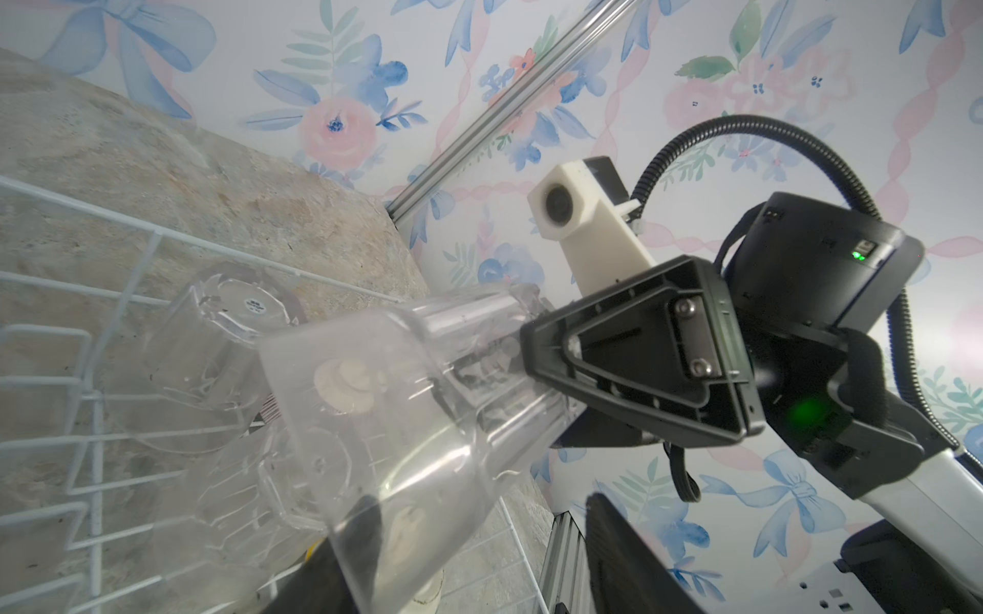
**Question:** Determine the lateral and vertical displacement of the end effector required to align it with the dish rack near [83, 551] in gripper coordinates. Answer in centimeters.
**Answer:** Left by 21 cm and down by 10 cm.

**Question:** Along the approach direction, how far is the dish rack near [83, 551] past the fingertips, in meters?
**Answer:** 0.05 m.

